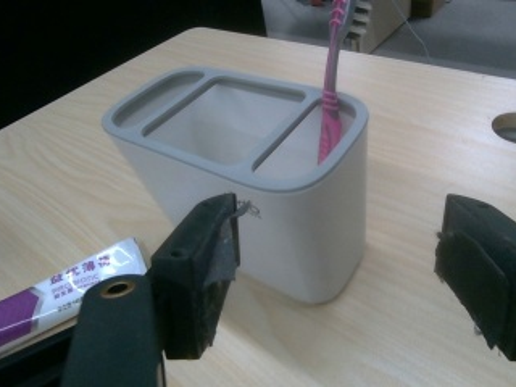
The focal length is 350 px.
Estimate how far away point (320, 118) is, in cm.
19.3
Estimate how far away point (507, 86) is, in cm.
37.1
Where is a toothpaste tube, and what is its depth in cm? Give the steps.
Position in the image: (37, 308)
Edge pixels: (45, 281), (65, 320)
Span in the image = sqrt((65 - 45)^2 + (320 - 281)^2) = 44 px
Real span: about 3.1 cm
Distance from the camera = focal length * real span / span in the image = 350 * 3.1 / 44 = 24.7 cm
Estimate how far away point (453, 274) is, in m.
0.091
